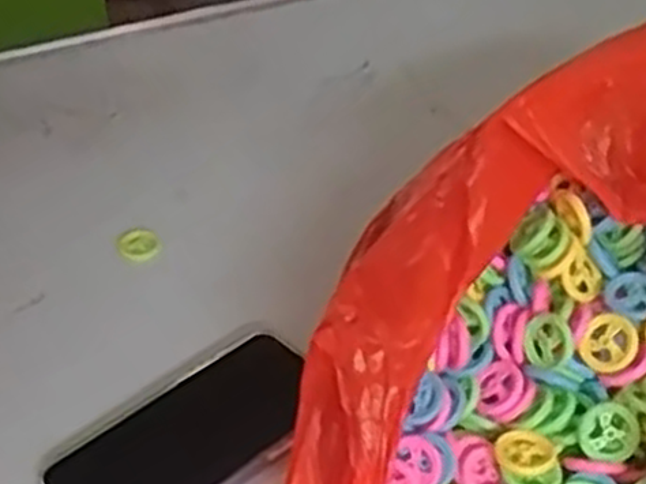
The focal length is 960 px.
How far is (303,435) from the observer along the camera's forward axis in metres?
0.44

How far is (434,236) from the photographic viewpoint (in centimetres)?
46.4

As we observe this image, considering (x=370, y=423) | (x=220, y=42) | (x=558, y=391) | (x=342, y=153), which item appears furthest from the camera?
(x=220, y=42)

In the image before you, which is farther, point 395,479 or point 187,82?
point 187,82

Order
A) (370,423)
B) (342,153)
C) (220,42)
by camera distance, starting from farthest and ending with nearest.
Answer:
(220,42) > (342,153) > (370,423)

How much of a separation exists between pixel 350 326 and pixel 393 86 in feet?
1.51

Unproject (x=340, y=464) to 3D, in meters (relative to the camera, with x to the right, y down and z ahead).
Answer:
(0.008, 0.106, 0.451)

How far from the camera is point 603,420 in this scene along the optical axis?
18.14 inches

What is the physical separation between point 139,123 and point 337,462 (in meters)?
0.60

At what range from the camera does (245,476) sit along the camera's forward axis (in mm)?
508

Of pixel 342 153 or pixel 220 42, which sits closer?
pixel 342 153

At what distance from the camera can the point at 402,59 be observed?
2.982ft

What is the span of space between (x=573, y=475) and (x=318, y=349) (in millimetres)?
139

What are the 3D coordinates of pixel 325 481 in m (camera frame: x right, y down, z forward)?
(0.001, 0.113, 0.445)

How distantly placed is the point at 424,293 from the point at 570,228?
0.322ft

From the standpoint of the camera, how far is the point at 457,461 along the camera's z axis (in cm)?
46.6

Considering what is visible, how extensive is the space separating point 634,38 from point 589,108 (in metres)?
0.06

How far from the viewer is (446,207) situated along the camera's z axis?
1.532 ft

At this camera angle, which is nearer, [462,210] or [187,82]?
[462,210]

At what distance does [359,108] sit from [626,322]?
43.2 centimetres

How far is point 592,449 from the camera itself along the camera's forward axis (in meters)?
0.46

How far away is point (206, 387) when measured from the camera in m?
0.55

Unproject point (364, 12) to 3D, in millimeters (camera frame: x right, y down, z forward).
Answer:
(40, -217, 945)
